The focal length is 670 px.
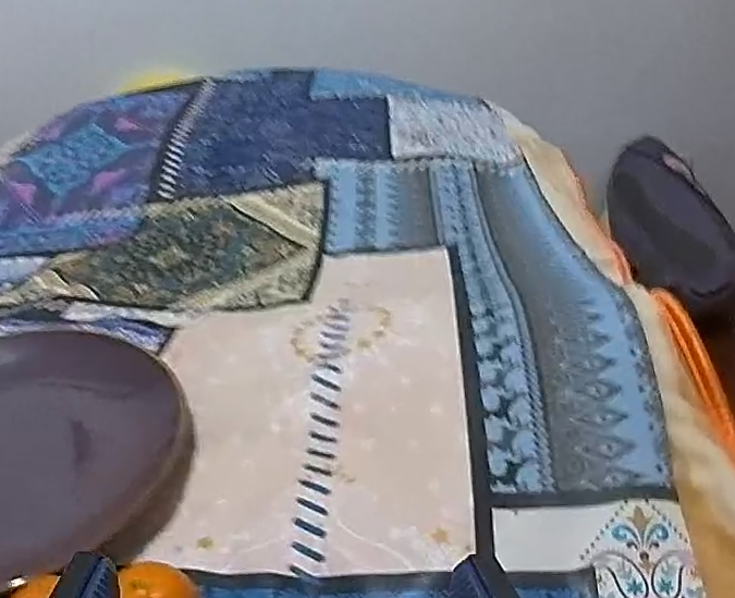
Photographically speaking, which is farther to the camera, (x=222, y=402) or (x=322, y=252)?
(x=322, y=252)

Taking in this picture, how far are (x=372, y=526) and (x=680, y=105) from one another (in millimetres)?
1628

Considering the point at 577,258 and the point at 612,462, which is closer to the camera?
the point at 612,462

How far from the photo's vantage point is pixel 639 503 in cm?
23.9

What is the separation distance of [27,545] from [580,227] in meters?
0.469

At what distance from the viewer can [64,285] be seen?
458mm

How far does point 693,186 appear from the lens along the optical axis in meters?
1.459

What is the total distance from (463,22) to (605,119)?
421mm

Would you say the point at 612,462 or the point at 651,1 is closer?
the point at 612,462

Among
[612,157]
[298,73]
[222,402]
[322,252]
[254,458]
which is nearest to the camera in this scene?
[254,458]

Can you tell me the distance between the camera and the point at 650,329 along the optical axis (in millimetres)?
295

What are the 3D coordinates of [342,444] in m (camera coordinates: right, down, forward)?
(-0.010, 0.061, 0.279)

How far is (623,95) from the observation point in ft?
4.976

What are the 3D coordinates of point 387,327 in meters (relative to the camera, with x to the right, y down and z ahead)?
(0.010, 0.014, 0.331)

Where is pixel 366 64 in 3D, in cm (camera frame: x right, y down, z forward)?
(0.8, -52.5, 144.4)

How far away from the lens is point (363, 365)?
0.312 m

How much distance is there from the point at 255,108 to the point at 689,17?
4.182 ft

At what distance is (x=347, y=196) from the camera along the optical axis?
549mm

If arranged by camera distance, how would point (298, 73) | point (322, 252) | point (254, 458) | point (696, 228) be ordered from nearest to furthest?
1. point (254, 458)
2. point (322, 252)
3. point (298, 73)
4. point (696, 228)

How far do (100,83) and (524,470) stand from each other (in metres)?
1.424

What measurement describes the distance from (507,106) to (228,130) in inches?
40.49

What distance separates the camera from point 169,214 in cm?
56.5

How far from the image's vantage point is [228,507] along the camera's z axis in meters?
0.257
